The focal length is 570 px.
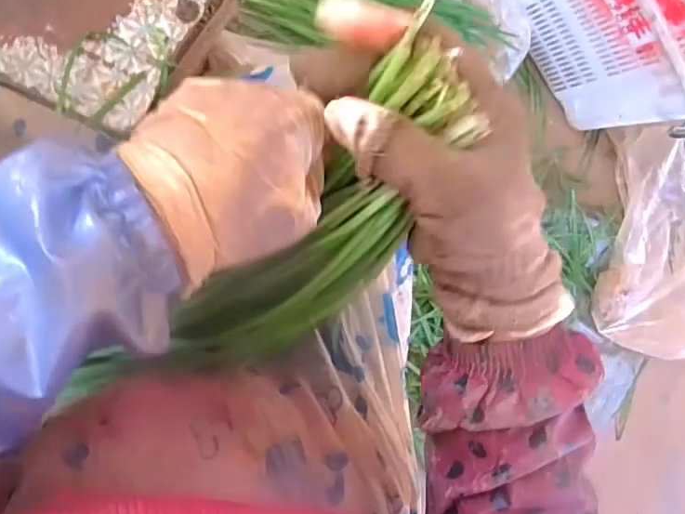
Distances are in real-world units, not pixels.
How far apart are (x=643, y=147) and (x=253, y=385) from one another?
1.036 metres

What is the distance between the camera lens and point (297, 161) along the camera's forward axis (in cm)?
22.6

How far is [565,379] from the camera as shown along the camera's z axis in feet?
0.840

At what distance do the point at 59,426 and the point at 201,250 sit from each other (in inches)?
5.33

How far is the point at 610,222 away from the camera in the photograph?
3.530 ft

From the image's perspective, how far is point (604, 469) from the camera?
44.63 inches

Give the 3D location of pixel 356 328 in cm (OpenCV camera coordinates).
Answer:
(1.0, 5.0, 40.5)

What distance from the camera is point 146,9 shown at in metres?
0.524

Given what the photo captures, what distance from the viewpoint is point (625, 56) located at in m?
0.838

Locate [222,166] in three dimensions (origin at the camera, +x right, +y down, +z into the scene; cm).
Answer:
(-4.4, -3.5, 21.1)

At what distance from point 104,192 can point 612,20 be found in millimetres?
903

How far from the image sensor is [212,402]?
0.979ft

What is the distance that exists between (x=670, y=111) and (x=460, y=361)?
0.794m

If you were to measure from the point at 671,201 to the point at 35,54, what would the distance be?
1158 mm

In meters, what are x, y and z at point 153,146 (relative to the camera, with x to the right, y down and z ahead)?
(-0.073, -0.045, 0.215)

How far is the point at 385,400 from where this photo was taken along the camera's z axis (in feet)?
1.305

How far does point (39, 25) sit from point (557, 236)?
885mm

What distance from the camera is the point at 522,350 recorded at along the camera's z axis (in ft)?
0.849
